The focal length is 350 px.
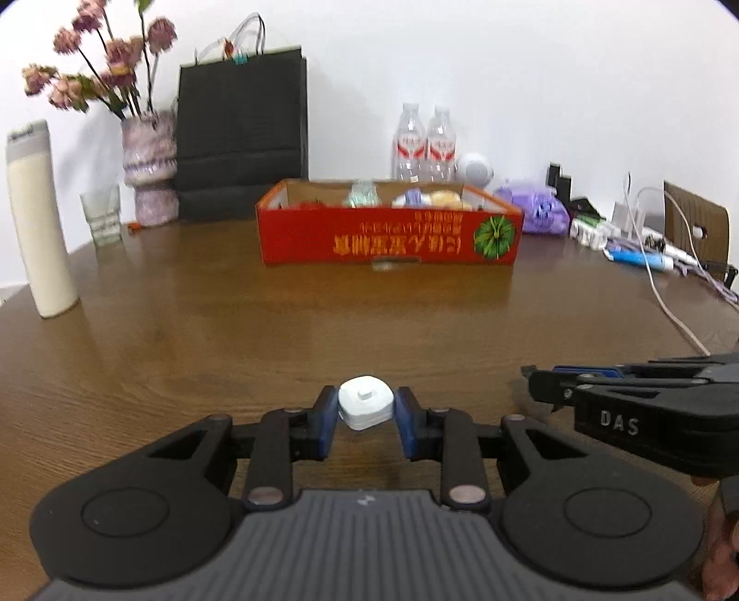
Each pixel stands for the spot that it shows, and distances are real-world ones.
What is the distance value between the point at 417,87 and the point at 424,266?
1.549 feet

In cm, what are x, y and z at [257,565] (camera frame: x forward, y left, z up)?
(4.0, 1.7, -3.9)

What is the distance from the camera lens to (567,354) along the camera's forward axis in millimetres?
256

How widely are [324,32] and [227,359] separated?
2.251 ft

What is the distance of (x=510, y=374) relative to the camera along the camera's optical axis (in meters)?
0.23

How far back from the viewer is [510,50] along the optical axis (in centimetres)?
57.1

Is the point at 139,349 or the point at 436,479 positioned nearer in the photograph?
the point at 436,479

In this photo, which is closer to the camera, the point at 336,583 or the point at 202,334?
the point at 336,583

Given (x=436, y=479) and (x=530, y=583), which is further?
(x=436, y=479)

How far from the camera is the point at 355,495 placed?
6.0 centimetres

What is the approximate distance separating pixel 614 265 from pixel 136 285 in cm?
71.2

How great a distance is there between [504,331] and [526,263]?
20.3cm

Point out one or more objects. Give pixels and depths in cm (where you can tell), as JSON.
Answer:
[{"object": "cream bottle", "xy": [39, 222]}, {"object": "black paper bag", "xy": [240, 134], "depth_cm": 54.1}, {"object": "wooden table", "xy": [324, 315], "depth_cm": 30.3}, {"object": "red cardboard box", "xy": [390, 236], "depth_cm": 39.7}, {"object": "flower vase", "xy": [150, 167], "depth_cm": 53.9}, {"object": "glass", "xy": [102, 215]}]

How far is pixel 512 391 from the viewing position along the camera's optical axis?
0.22 m

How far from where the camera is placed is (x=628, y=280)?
41.8cm

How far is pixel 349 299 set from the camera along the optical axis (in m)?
0.33

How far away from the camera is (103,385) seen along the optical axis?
0.658 ft

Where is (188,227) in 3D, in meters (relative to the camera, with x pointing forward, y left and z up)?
(0.572, 0.337, 0.154)
